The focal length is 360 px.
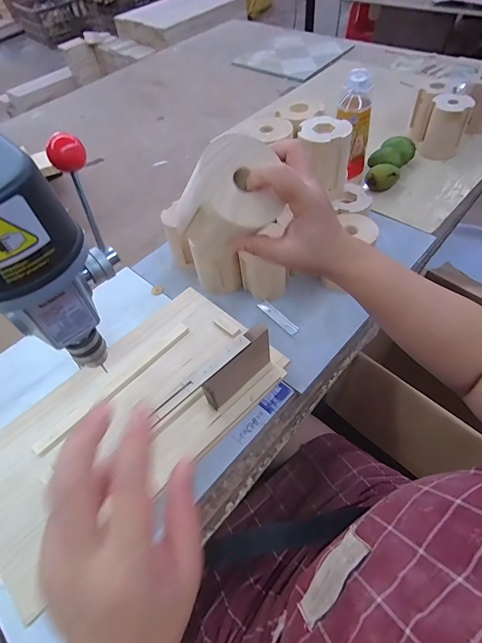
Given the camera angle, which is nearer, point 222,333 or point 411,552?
point 411,552

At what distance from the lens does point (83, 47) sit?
1.661 metres

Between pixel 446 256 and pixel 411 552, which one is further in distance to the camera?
pixel 446 256

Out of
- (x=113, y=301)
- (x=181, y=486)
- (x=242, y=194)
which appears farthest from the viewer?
(x=113, y=301)

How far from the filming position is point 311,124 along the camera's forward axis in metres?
0.530

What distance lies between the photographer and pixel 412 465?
0.595 metres

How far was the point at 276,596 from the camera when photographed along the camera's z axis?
15.01 inches

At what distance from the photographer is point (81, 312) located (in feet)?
0.987

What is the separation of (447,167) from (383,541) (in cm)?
79.4

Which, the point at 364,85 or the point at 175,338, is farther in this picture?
the point at 364,85

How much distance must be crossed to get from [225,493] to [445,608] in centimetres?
29.2

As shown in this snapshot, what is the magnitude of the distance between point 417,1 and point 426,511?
186.8 cm

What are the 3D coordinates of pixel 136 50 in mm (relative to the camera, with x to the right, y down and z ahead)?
(-468, -1208, 1597)

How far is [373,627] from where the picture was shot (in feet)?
0.666

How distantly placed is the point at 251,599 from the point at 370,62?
1328 millimetres

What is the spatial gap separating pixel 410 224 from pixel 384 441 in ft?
1.296

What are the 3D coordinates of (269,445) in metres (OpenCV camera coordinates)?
(0.038, 0.164, 0.475)

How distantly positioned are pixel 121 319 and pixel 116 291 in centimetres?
6.6

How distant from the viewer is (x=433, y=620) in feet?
0.599

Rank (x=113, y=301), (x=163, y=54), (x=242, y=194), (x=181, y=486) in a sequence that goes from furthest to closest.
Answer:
(x=163, y=54)
(x=113, y=301)
(x=242, y=194)
(x=181, y=486)

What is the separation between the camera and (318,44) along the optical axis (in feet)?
3.872

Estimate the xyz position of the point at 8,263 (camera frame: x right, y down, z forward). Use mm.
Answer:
(-140, -35, 216)

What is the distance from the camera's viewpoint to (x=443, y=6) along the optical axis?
1473 mm
